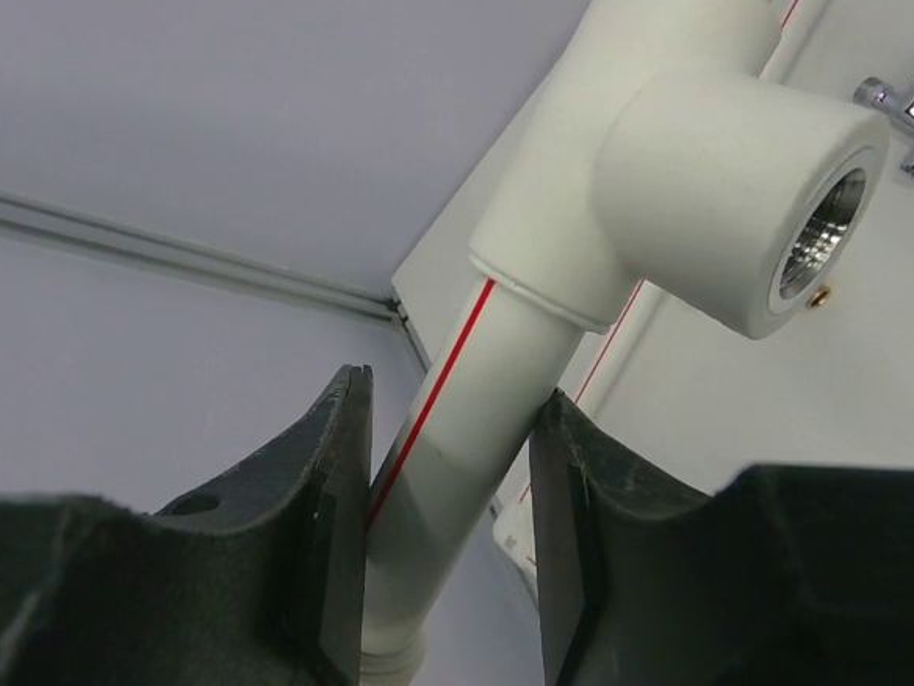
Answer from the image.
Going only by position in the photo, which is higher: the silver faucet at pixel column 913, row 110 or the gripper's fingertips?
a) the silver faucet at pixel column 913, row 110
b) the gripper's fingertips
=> a
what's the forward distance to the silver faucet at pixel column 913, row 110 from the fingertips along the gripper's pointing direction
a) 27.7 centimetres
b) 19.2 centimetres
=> a
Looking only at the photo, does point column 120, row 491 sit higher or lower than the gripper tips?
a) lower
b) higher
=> a
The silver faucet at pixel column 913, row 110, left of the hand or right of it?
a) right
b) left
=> a
